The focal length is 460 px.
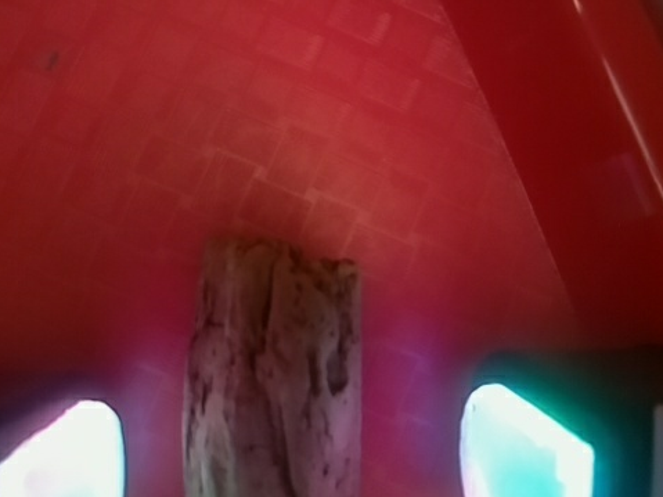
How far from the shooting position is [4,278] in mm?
74

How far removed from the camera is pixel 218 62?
82mm

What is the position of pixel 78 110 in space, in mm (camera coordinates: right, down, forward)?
(-46, -25, 77)

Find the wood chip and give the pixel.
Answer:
(274, 393)

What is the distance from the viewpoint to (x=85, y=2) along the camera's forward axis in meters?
0.078

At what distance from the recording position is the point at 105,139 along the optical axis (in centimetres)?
7.8

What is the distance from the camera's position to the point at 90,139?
7.8 centimetres

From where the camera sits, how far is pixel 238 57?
0.273 ft

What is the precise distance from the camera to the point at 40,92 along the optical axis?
0.076 meters

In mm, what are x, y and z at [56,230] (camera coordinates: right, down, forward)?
(-49, -3, 76)

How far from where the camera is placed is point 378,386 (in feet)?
0.280
